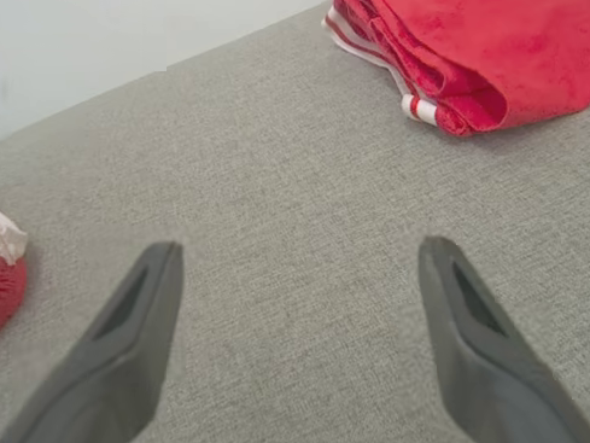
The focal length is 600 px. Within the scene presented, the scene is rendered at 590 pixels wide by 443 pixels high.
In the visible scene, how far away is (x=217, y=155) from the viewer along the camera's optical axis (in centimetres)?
31.1

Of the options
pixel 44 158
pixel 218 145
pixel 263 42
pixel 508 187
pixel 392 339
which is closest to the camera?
pixel 392 339

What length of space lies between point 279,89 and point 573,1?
0.537 feet

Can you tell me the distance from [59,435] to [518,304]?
15.8cm

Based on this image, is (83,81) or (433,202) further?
(83,81)

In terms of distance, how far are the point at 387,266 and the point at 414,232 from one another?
0.062 ft

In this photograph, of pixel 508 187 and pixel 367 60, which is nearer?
pixel 508 187

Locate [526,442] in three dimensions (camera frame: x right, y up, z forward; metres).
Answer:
(0.028, -0.026, 0.068)

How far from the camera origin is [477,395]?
8.0 centimetres

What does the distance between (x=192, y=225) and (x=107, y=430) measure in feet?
0.633

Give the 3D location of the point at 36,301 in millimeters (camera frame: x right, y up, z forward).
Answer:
(-111, -34, 259)

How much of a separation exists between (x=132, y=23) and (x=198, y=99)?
302 millimetres

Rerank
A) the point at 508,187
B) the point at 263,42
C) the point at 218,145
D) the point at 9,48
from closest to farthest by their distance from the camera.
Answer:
the point at 508,187 < the point at 218,145 < the point at 263,42 < the point at 9,48

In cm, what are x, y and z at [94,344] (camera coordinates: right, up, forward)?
(-2.9, -1.8, 8.7)

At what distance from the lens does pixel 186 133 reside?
1.132 ft

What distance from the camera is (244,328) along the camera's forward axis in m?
0.215

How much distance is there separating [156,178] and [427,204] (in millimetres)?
147

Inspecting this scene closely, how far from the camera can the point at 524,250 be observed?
0.206m

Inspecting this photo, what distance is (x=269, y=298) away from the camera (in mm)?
222

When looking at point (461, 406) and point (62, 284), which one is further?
point (62, 284)

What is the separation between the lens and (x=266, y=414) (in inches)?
7.41

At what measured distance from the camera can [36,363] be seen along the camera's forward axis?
23.0 cm

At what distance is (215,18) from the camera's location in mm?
651
